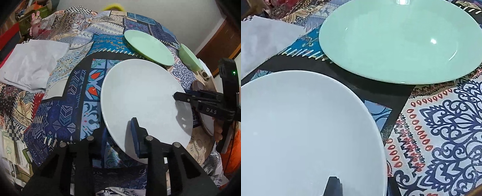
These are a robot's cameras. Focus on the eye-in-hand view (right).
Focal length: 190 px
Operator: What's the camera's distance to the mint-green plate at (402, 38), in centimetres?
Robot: approx. 20.1 centimetres
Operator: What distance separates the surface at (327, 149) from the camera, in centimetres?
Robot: approx. 13.1 centimetres
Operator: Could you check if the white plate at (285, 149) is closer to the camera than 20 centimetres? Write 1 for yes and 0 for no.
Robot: 1
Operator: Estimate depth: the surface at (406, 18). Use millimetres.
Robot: approx. 226 millimetres
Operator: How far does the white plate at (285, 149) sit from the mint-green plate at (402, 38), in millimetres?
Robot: approx. 162 millimetres
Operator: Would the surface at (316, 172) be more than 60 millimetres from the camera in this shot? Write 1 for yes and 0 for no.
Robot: 1
